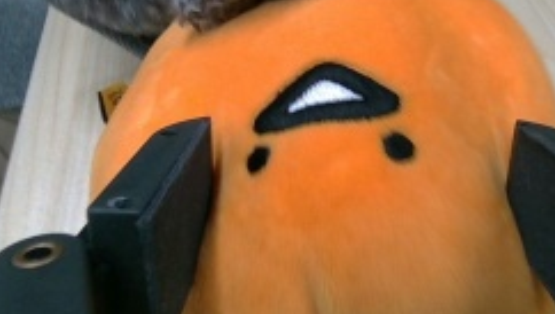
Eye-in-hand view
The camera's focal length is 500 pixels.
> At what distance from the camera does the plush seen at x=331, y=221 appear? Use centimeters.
8.9 centimeters
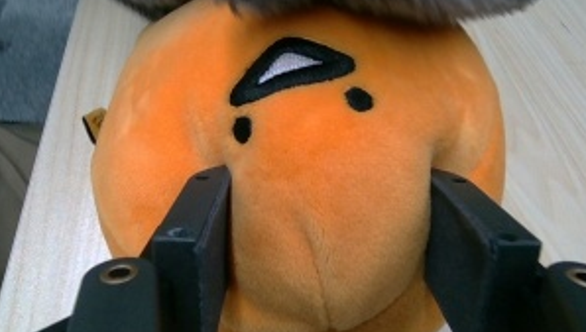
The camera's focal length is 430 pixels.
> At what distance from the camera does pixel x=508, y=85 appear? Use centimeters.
27.1 centimeters
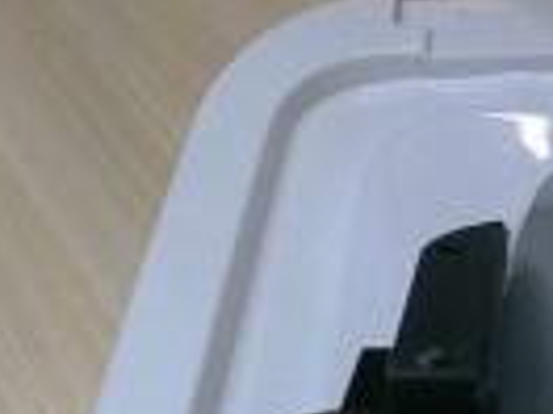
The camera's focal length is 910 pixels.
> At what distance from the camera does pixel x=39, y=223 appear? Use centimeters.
21.2 centimeters
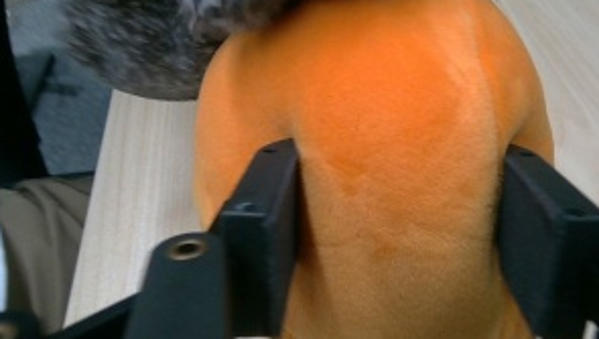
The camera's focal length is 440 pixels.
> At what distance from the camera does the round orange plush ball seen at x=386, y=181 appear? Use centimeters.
8.0 centimeters
